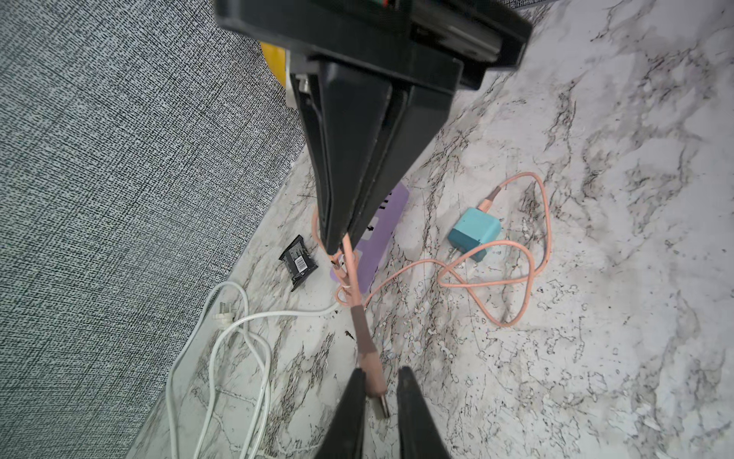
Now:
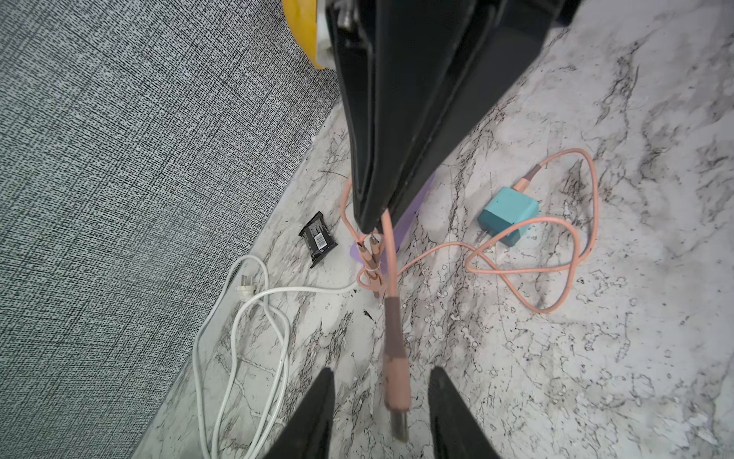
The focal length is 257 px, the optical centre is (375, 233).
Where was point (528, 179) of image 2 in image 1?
[490, 200]
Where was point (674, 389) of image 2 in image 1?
[622, 383]
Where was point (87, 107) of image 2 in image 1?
[58, 139]
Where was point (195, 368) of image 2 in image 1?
[169, 405]
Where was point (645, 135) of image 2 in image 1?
[585, 159]
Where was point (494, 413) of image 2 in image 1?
[471, 422]
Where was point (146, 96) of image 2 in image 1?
[121, 127]
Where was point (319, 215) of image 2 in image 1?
[299, 238]
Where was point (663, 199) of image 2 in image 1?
[603, 215]
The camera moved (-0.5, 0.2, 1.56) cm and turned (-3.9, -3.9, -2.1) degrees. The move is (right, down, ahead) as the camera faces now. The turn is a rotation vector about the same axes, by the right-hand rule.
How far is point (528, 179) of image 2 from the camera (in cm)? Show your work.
Match in image 1: (490, 200)
Lens distortion: small
Corrected for the turn = (490, 200) rotated by (3.9, 3.9, 2.1) degrees = (515, 185)
Parallax in x = 515 - 528 = -13 px
Pixels from centre = 515 - 375 = 140 px
Depth = (focal length * move right - pixels from centre * move ahead) / parallax = (257 * (-0.5) - 140 * 1.56) / (-13) = (-128.5 - 218.4) / (-13) = -346.9 / (-13) = 26.7 cm
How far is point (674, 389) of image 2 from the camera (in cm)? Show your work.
Match in image 1: (622, 383)
Lens distortion: small, but non-square pixels can throw off triangulation
Estimated depth: about 17.4 cm
